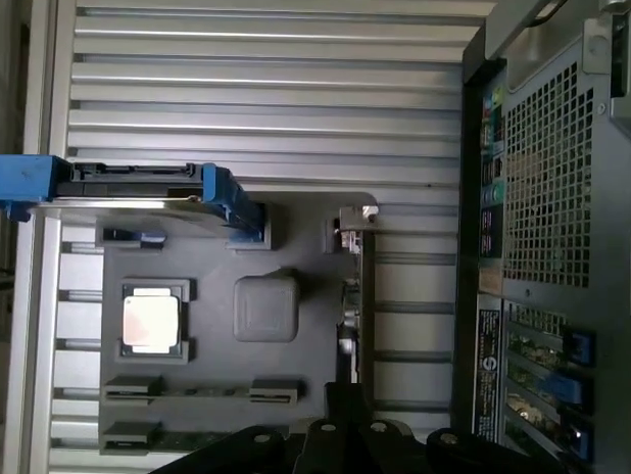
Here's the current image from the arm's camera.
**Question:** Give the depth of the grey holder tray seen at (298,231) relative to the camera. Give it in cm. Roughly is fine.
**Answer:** That's 32 cm.

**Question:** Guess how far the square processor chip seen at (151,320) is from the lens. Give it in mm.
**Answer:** The camera is 305 mm from the square processor chip seen at (151,320).

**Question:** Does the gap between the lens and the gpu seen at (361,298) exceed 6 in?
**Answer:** yes

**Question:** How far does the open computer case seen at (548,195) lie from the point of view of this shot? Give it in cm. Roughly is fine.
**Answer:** 22 cm from the camera.

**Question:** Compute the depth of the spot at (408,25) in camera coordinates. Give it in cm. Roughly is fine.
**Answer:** I'd say 34 cm.

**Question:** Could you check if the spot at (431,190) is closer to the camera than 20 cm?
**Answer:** no

